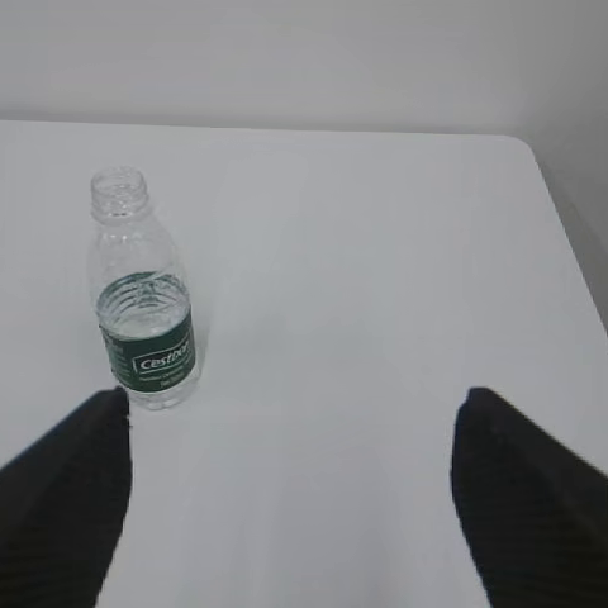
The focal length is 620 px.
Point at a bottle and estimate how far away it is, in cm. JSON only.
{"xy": [141, 297], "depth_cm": 36.7}
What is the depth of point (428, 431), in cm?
42.3
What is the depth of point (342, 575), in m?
0.355
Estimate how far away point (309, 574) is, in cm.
35.5
